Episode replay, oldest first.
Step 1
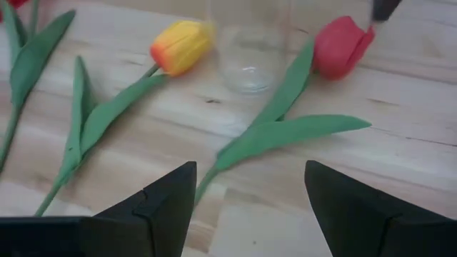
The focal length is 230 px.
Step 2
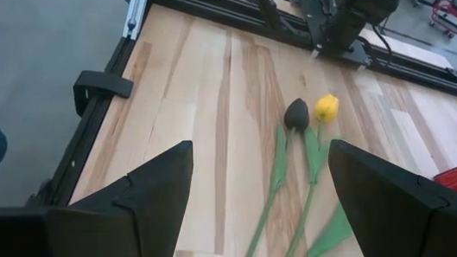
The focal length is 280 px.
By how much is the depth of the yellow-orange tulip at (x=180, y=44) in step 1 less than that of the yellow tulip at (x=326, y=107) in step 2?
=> 24.0cm
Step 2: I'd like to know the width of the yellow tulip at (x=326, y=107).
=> 3.4cm
